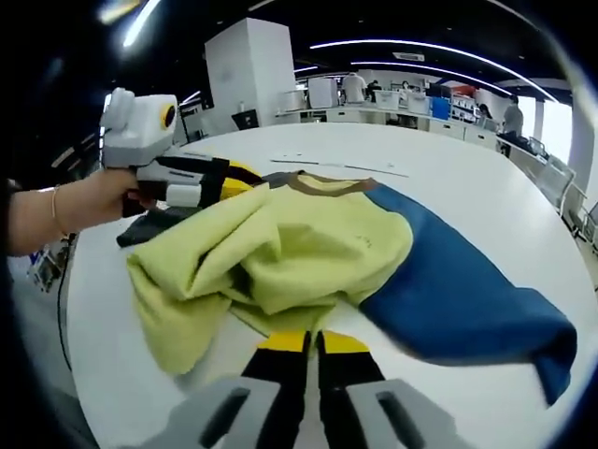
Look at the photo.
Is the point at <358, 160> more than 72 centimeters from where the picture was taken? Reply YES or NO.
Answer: NO
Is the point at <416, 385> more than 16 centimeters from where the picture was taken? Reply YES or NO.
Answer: NO
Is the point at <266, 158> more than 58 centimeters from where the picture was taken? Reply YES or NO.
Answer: NO
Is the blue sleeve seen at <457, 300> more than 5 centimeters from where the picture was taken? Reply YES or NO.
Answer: YES
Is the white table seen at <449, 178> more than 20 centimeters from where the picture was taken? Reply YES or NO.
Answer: YES
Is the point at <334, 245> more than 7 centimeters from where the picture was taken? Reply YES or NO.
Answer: YES
